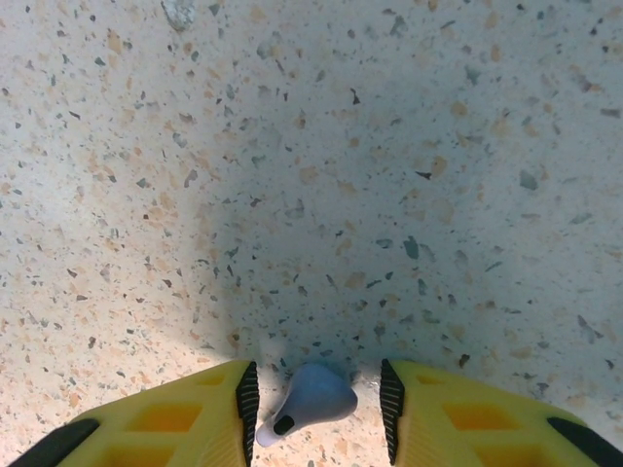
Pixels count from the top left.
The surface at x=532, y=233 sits 77 millimeters from the camera.
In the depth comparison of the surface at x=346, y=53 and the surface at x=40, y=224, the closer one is the surface at x=346, y=53.
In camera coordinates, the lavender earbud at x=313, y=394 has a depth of 88 millimeters.
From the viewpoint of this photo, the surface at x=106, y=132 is 94 millimeters away.
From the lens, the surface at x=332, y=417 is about 90 millimeters away.
